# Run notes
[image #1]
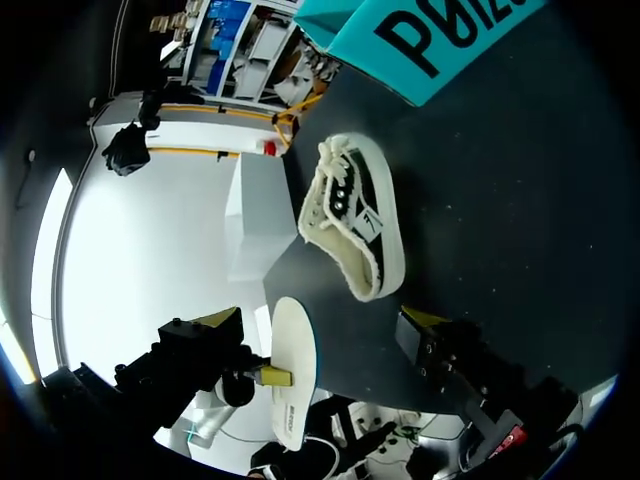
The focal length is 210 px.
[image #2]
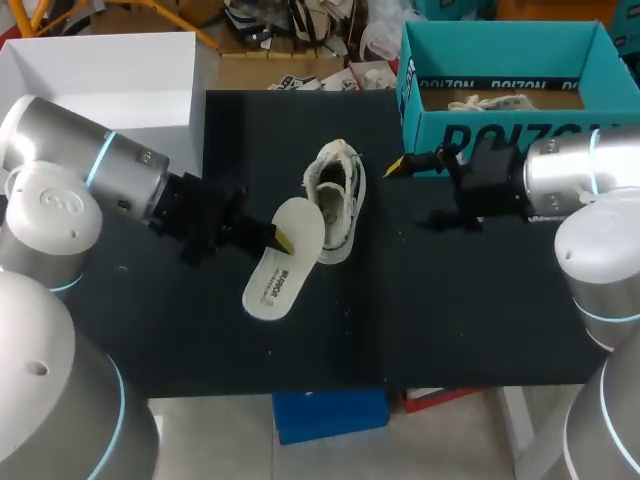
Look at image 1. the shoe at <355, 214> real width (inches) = 5.4
